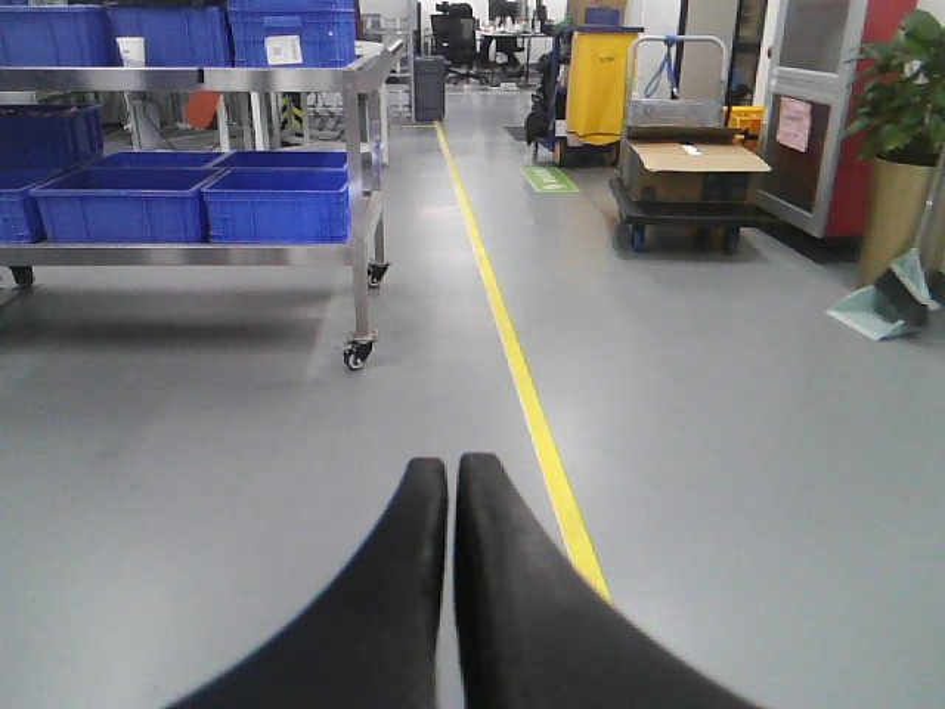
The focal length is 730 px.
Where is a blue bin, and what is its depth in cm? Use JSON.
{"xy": [254, 206], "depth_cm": 214.3}
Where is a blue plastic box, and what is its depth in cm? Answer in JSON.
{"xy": [45, 36], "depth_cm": 194.6}
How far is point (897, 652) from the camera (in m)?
1.285
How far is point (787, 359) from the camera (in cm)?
236.2
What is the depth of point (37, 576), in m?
1.423
